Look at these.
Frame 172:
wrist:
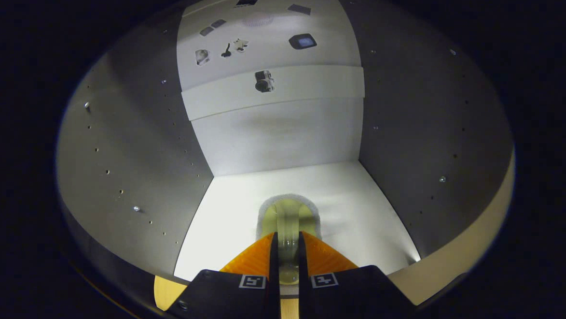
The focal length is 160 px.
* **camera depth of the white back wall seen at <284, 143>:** 12.2 inches
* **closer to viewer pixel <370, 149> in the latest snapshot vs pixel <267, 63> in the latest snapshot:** pixel <267, 63> in the latest snapshot
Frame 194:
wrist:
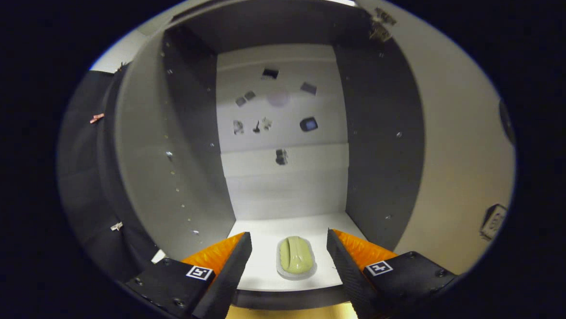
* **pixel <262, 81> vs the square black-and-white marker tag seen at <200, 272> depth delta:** 12.5 inches
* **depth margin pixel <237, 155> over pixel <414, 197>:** 9.6 inches
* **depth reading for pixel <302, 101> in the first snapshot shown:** 10.3 inches
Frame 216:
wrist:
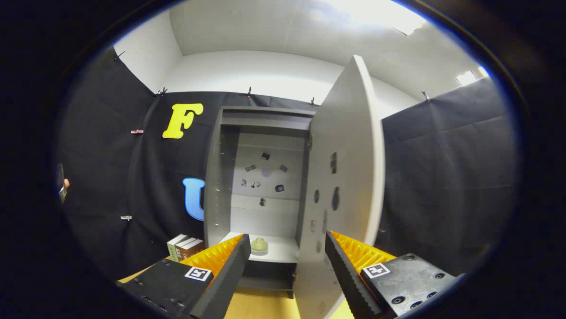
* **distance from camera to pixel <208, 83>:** 44.9 inches
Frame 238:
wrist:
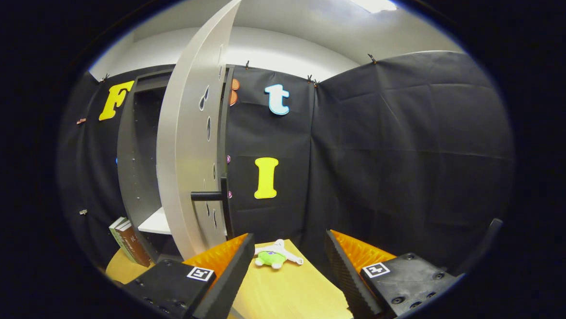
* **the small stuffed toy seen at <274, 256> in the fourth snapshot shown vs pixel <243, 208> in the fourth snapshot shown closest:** the small stuffed toy seen at <274, 256> in the fourth snapshot shown
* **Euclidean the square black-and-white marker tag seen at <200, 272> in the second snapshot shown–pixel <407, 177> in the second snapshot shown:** 10.5 inches
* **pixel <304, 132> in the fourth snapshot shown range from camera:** 51.0 inches
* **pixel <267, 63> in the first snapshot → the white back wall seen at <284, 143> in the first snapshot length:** 7.0 inches
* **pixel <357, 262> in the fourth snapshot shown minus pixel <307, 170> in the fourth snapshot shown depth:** -49.2 inches
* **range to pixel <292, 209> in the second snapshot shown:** 17.1 inches
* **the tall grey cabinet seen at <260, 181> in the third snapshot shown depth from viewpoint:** 31.1 inches
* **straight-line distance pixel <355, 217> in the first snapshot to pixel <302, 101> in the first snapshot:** 9.4 inches
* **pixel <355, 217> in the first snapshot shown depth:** 8.1 inches
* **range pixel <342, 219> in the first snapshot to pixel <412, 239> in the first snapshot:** 4.8 inches
